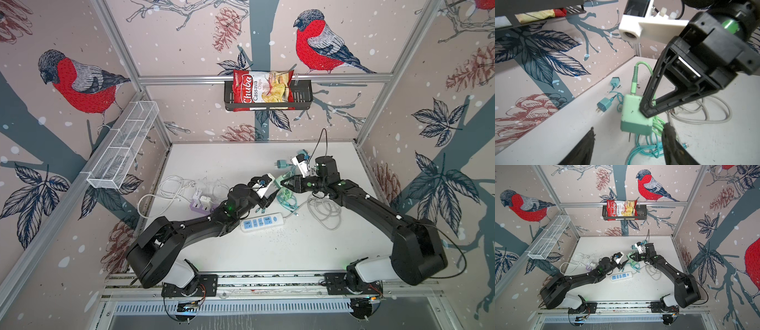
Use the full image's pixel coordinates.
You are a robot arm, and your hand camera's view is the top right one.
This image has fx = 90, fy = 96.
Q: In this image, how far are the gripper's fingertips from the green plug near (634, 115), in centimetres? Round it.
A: 3 centimetres
